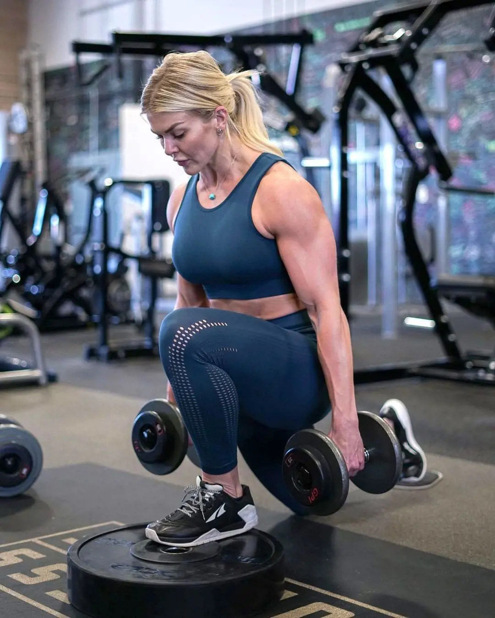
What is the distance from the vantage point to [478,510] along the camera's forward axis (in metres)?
2.14

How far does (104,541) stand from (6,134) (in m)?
8.89

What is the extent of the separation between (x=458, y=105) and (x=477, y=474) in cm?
545

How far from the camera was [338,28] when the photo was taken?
8016mm

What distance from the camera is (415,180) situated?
419 centimetres

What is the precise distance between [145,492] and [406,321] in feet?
7.30

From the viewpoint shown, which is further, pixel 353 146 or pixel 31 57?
pixel 31 57

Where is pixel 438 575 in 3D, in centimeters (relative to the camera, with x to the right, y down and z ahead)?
(40, 56, 170)

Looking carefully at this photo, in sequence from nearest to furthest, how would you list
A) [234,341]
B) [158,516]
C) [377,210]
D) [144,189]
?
1. [234,341]
2. [158,516]
3. [144,189]
4. [377,210]

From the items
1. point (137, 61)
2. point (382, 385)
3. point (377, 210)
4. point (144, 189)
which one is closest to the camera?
point (382, 385)

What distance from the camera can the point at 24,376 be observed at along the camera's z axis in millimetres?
4227

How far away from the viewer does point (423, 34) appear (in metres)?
3.71

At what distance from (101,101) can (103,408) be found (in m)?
7.65

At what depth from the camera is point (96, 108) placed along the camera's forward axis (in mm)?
10609

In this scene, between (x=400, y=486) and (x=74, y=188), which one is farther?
(x=74, y=188)

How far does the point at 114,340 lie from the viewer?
627 cm

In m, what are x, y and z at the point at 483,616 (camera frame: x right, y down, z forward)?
(0.43, 0.56, 1.48)

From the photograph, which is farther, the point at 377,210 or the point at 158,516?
the point at 377,210

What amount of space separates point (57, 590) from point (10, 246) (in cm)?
930

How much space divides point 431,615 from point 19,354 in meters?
4.56

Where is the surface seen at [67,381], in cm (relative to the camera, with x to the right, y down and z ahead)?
(-98, 40, 442)

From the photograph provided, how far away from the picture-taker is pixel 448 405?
11.8 feet

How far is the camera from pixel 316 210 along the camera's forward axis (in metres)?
1.66
